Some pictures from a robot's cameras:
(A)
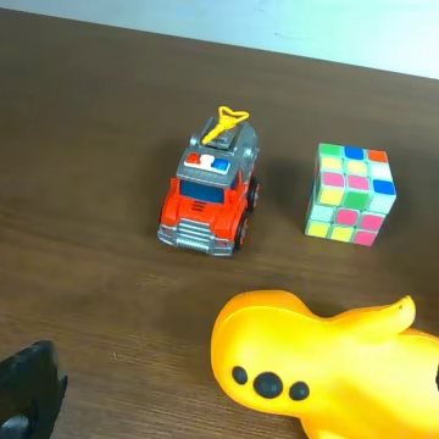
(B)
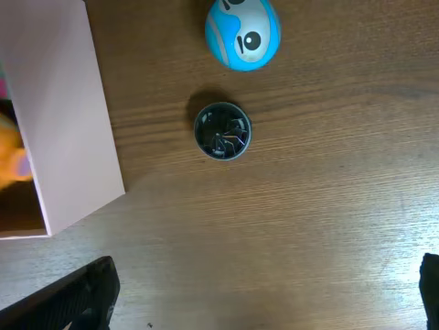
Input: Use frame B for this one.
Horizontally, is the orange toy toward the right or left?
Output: left
